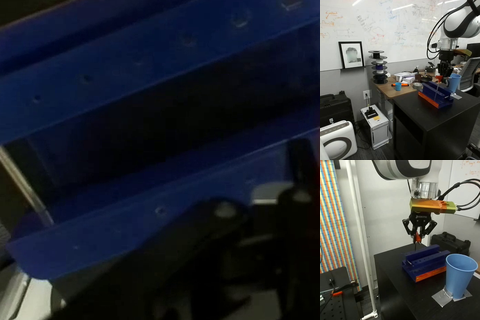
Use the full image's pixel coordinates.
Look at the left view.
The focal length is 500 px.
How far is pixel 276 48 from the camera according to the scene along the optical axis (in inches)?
10.77

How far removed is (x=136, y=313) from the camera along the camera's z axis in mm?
96

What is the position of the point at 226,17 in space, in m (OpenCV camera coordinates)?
(0.027, -0.059, 0.206)

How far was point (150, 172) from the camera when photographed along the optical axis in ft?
0.929

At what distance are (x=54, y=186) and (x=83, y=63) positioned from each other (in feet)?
0.367

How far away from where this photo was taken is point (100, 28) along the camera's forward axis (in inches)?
9.73

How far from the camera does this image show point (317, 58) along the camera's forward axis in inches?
10.75

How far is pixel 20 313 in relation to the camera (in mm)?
1087

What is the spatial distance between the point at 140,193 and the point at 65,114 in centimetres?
5.6

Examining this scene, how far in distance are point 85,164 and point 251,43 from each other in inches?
5.51

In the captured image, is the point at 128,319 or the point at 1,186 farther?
the point at 1,186

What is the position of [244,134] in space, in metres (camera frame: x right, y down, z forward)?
(0.046, -0.014, 0.270)

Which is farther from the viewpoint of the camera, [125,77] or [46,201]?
[46,201]

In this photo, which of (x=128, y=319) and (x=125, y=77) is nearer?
(x=128, y=319)

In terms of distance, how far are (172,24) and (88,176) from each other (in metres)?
0.131

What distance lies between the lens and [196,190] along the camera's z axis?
0.255 m

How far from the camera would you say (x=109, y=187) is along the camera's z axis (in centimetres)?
29.2

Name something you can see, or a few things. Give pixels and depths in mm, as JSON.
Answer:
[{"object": "box", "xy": [116, 77], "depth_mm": 224}]
